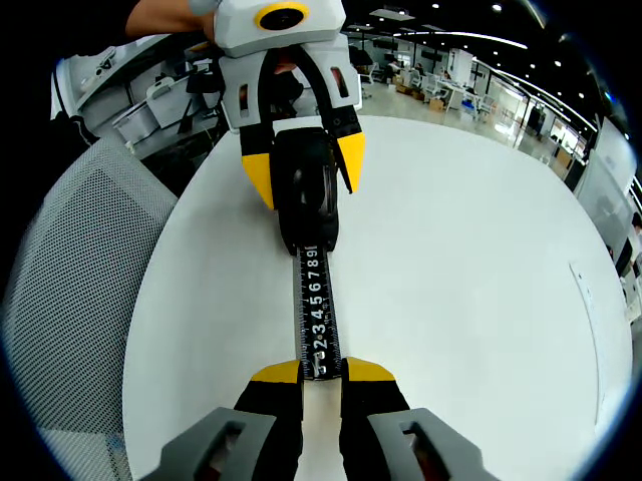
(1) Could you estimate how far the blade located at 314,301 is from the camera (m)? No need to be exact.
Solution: It's roughly 0.14 m from the lens.
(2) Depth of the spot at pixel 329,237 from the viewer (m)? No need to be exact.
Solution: That's 0.16 m.
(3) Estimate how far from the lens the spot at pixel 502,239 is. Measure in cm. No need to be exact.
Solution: Maybe 18 cm.
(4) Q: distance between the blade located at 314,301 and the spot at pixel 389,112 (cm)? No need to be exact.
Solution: About 318 cm, straight-line.
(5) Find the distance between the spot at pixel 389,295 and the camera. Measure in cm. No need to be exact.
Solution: It's 15 cm away.
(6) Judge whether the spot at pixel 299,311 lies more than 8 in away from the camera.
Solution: No
